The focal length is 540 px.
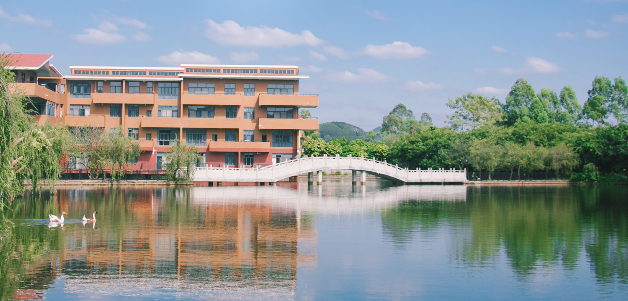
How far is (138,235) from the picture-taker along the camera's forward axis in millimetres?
15803

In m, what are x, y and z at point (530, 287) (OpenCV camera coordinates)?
(4.22, 2.67, 10.51)

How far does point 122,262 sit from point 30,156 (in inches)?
344

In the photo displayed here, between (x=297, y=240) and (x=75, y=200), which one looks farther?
(x=75, y=200)

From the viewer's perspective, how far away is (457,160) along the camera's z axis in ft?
180

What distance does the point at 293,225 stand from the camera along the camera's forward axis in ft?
60.9

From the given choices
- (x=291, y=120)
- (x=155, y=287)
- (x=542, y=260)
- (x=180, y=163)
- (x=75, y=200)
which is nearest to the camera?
(x=155, y=287)

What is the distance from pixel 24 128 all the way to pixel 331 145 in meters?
51.1

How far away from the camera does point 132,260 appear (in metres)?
12.3

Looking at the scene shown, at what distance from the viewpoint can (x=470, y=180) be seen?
54608mm

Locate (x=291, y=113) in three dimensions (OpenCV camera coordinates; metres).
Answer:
(-2.20, -3.59, 51.89)

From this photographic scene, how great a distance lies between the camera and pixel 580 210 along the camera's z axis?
2528cm

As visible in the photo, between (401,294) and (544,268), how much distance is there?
4.11 meters

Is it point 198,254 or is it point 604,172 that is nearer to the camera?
point 198,254

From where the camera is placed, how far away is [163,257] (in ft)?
41.4

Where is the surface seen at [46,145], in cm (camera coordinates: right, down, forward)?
(-1186, -21, 2399)

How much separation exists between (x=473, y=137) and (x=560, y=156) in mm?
9168

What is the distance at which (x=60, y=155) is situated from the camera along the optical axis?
1349 inches

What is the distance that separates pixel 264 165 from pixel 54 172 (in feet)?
84.6

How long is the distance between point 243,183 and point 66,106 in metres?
20.0

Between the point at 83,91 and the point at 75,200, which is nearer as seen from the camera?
the point at 75,200

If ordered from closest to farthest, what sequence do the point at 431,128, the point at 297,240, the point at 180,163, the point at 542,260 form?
1. the point at 542,260
2. the point at 297,240
3. the point at 180,163
4. the point at 431,128

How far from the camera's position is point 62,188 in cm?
3642
